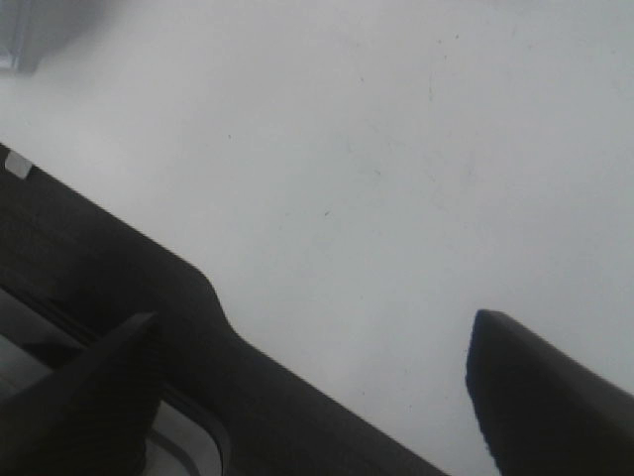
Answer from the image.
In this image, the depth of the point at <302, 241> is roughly 37.7 centimeters.
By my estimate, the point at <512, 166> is 39.8 centimeters from the camera.
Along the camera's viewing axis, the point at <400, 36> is 42.0 centimeters out.
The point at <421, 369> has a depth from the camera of 35.7 centimeters.
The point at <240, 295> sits 36.6 centimeters from the camera.
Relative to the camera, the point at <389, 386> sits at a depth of 35.3 centimeters.
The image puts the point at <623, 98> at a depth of 41.8 centimeters.
